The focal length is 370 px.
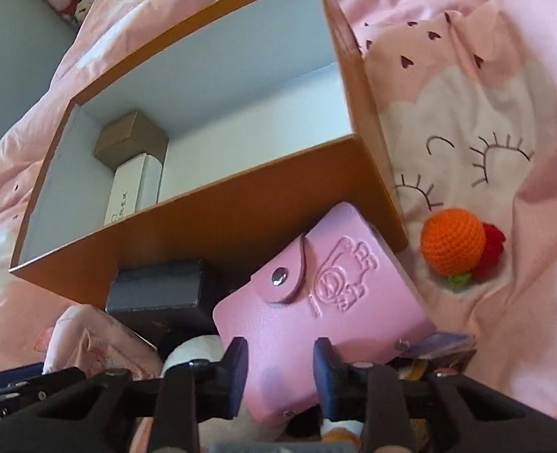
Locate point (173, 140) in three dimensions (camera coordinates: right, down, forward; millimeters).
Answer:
(-122, -101, 425)

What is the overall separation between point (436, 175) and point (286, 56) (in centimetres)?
19.0

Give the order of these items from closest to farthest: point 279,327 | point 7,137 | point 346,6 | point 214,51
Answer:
point 279,327 < point 214,51 < point 346,6 < point 7,137

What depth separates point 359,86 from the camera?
225mm

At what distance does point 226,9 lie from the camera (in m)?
0.302

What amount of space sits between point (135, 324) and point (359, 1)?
1.294ft

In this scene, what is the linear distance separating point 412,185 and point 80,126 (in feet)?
1.145

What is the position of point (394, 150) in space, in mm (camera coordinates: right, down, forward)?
(88, -59, 280)

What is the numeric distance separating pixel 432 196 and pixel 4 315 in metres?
0.404

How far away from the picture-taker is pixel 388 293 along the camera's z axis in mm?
159

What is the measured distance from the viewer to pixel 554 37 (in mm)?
175

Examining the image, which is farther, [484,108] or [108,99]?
[108,99]

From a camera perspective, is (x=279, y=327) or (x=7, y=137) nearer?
(x=279, y=327)

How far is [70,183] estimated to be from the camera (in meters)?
0.353

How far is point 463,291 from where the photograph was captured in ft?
0.725

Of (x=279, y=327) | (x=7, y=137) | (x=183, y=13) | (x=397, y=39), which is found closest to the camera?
(x=279, y=327)

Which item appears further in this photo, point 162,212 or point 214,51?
point 214,51

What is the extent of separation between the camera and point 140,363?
249 millimetres

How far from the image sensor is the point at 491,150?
24.3 centimetres

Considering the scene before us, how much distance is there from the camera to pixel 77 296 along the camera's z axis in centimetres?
30.8

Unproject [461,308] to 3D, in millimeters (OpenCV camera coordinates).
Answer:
(116, 50, 217)

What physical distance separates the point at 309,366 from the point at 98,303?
9.24 inches

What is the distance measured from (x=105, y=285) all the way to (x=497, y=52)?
36.4cm
